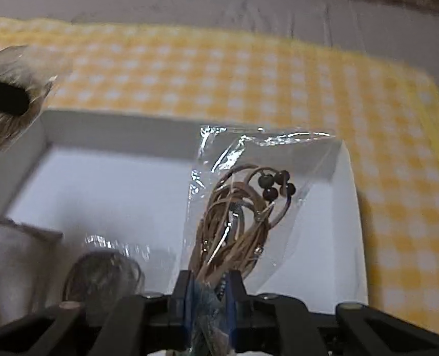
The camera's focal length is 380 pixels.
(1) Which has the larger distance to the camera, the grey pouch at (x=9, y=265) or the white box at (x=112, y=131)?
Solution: the white box
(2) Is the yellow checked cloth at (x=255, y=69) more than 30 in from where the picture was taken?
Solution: no
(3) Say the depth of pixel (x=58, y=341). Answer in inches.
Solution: 2.6 in
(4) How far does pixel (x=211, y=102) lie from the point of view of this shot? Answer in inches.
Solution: 17.9 in
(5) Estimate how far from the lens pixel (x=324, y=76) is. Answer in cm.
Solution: 50.9 cm
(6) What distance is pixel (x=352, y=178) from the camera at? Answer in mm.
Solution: 303 mm
